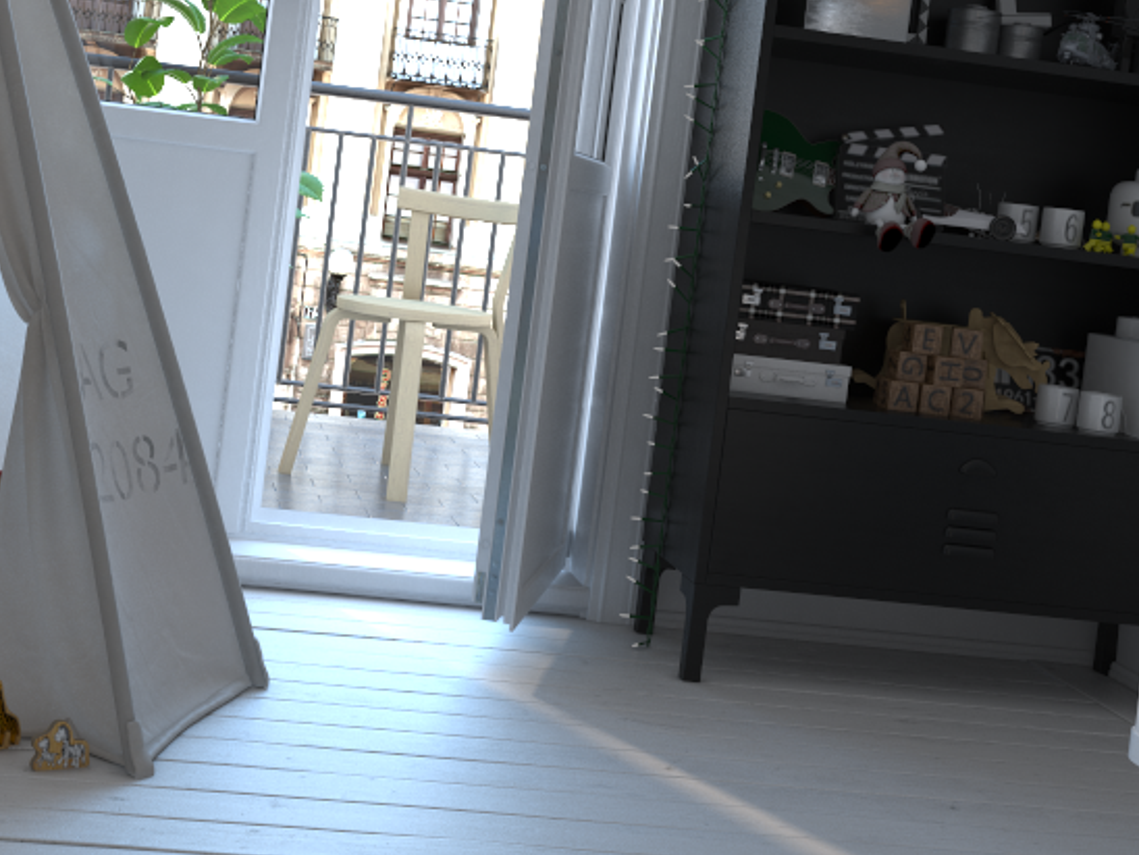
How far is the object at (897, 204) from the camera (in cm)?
300.4
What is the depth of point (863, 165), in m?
3.255
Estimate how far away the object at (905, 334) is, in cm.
326.7
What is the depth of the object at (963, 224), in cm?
314.0
